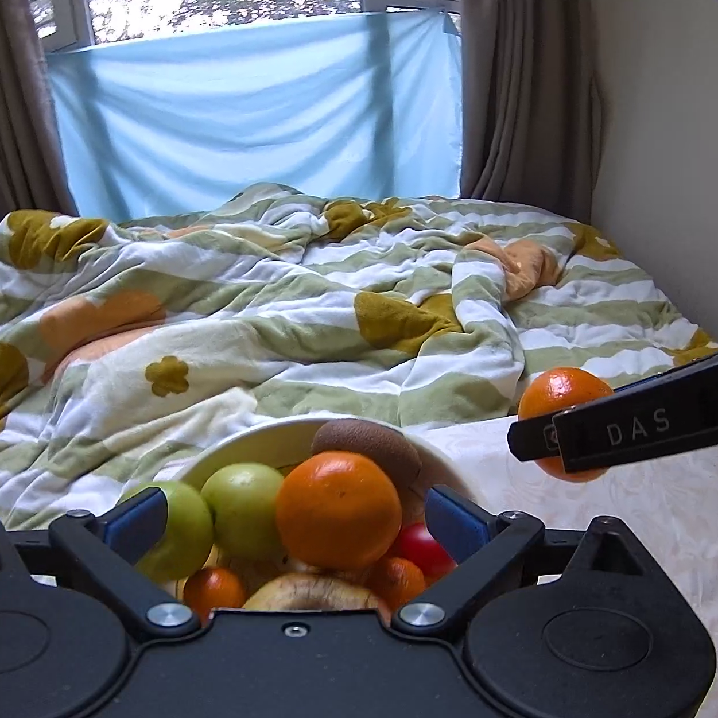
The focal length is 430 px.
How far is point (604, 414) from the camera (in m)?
0.101
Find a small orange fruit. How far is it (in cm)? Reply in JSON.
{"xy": [338, 507], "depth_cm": 17.4}
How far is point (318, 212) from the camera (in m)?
1.018
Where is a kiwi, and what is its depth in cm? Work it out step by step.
Location: (370, 439)
Edges: (319, 428), (420, 468)
Size in the image = √((420 - 319)² + (468 - 428)²) = 109 px
True size ≈ 6.1 cm
Depth = focal length × true size / size in the image = 430 × 6.1 / 109 = 24.1 cm
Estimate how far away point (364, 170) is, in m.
1.247
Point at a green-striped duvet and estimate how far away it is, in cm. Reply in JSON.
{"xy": [99, 352], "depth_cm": 63.8}
